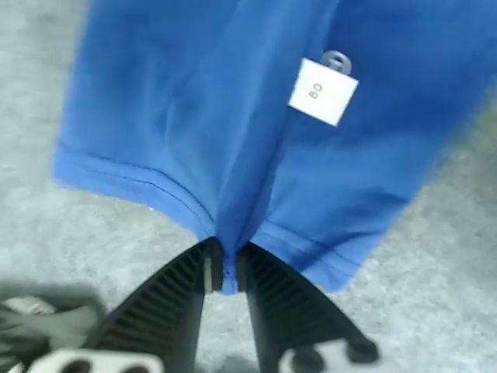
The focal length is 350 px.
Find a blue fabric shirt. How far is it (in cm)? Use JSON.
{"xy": [180, 126], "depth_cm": 15.5}
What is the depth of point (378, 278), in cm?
18.9
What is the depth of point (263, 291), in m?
0.103
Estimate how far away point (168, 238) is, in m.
0.192
